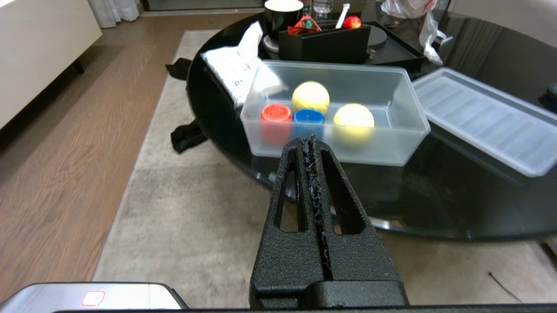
Q1. What is the depth value of point (323,51)?
a) 1.022 m b) 0.570 m
A1. b) 0.570 m

Q2. depth of point (249,260)
a) 1.085 m b) 0.745 m
A2. b) 0.745 m

Q3. How far is point (25,164) located from point (132,197)?
a) 0.735 m b) 0.466 m
A3. b) 0.466 m

Q4. How much farther off is point (69,110) than point (132,197)?
a) 0.342 m b) 0.191 m
A4. a) 0.342 m

Q5. quick q: point (134,83) farther from cam than point (439,142)?
a) No b) Yes
A5. b) Yes

Q6. Give the depth of point (25,164) relative to the camera.
a) 1.001 m b) 0.471 m
A6. a) 1.001 m

